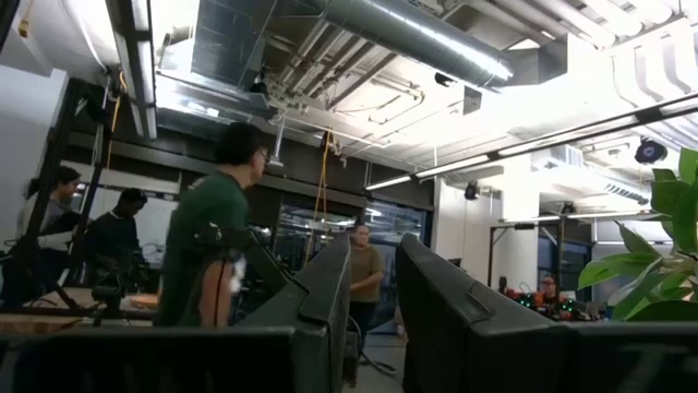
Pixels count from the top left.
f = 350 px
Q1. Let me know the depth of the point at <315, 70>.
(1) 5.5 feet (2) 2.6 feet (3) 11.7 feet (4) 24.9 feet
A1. 3

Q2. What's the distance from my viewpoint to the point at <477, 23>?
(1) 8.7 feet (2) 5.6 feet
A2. 1

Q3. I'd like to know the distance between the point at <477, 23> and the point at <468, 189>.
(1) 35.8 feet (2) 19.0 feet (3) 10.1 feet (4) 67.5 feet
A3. 3

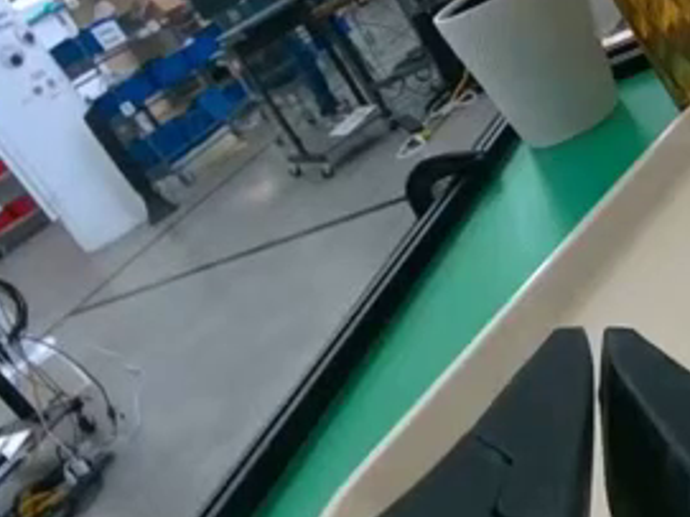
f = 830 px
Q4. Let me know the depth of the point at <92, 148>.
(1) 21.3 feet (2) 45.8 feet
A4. 1

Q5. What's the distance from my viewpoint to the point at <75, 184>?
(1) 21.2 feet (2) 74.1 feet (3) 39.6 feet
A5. 1

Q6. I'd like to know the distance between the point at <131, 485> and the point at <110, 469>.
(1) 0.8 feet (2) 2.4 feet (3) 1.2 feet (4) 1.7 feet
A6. 1

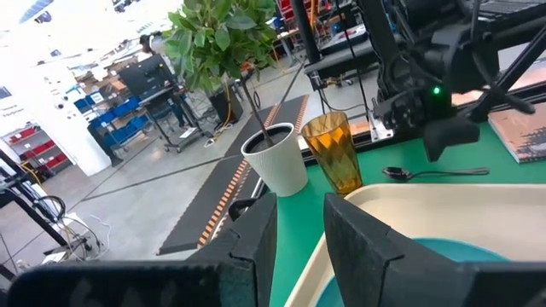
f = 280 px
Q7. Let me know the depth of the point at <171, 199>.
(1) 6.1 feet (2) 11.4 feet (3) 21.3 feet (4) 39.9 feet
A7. 2

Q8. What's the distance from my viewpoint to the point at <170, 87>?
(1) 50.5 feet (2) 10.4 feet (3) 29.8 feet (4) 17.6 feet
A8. 4

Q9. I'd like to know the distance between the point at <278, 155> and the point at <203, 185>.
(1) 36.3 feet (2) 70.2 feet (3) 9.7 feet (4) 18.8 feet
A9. 3

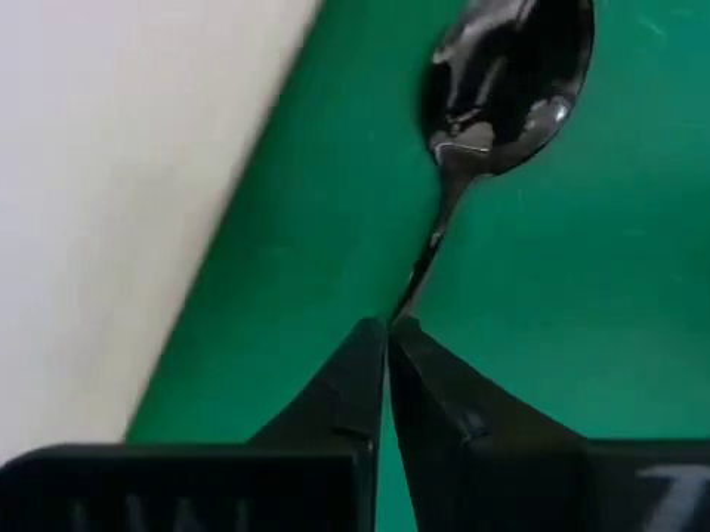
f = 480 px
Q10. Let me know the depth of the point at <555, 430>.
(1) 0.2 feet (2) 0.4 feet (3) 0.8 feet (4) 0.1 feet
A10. 1

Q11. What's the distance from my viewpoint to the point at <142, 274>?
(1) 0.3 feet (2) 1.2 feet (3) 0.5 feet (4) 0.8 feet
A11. 3

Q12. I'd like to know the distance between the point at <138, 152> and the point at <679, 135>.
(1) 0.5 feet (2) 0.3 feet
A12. 1

